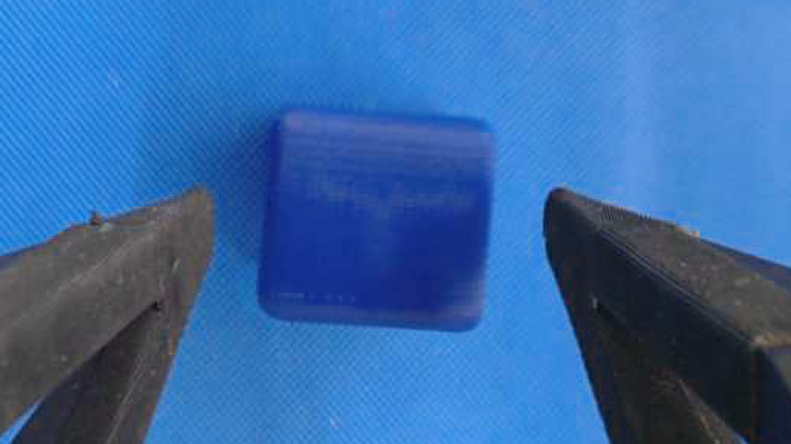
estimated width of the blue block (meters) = 0.040
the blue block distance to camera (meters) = 0.175
